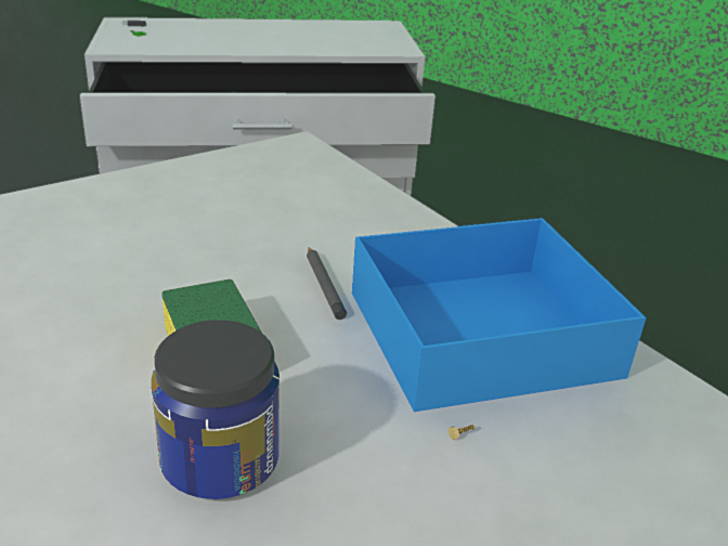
Question: What's nearer the camera in this picture, the bin @ x=491, y=301 or the jar @ x=216, y=408?
(A) the bin (B) the jar
Answer: (B)

Question: What's nearer the camera in this picture, pixel x=150, y=413 or pixel x=112, y=232?
(A) pixel x=150, y=413 (B) pixel x=112, y=232
Answer: (A)

Question: What's nearer the camera in this picture, pixel x=373, y=478 or the marker @ x=326, y=284?
(A) pixel x=373, y=478 (B) the marker @ x=326, y=284
Answer: (A)

Question: What's nearer the camera in this picture, pixel x=156, y=354 or pixel x=537, y=390?
(A) pixel x=156, y=354 (B) pixel x=537, y=390
Answer: (A)

